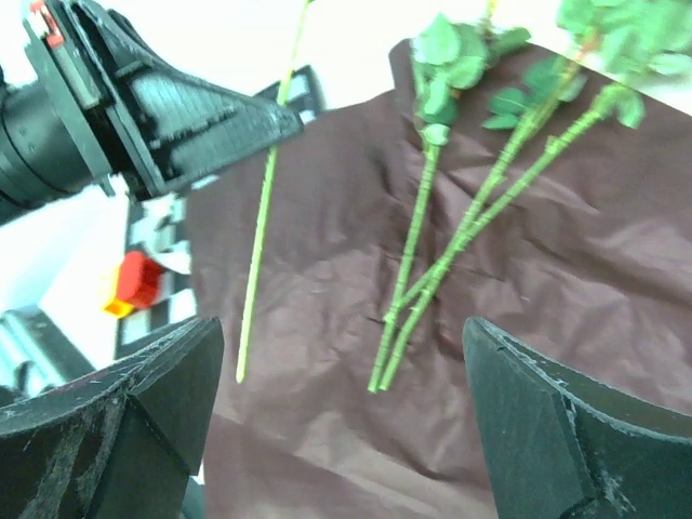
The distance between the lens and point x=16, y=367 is 25.2 inches.
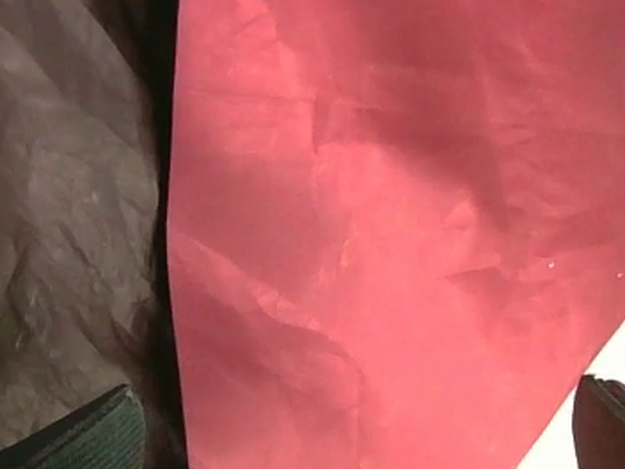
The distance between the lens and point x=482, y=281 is 8.7 inches.
